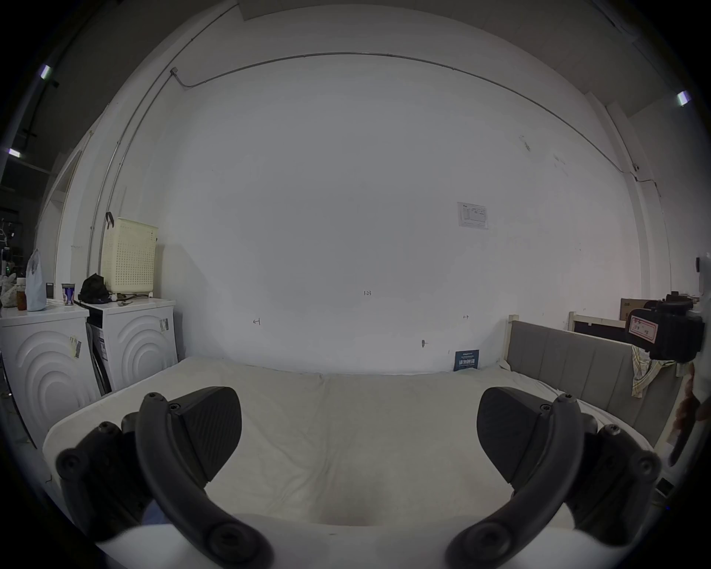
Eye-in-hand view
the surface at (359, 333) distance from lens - 115.6 cm
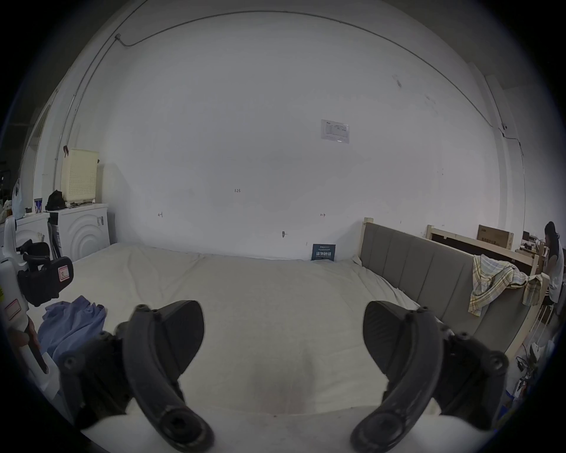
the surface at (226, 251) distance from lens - 117.0 cm
